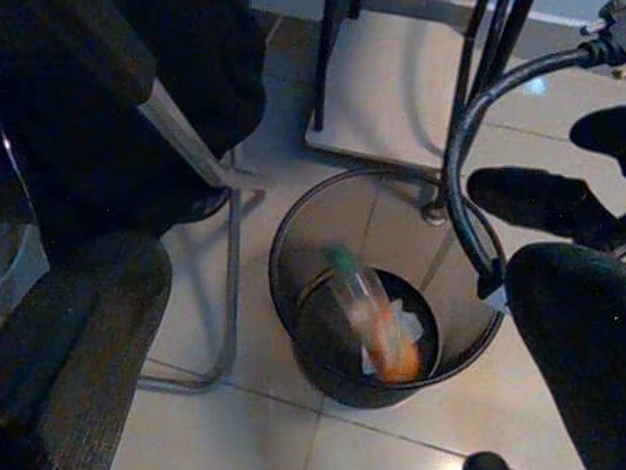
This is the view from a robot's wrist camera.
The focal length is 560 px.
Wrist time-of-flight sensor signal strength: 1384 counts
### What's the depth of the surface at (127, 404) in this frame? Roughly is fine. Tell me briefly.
Maybe 88 millimeters.

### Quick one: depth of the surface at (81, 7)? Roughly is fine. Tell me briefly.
That's 190 millimeters.

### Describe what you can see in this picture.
A clear bottle with a green cap and some orange at its lower end is in or over a dark round bin on a light tiled floor, with metal furniture legs, a black cable or hose and dark shoes around it.

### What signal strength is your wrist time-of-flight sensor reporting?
It is reporting 1384 counts.

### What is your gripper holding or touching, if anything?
Nothing that I can see.

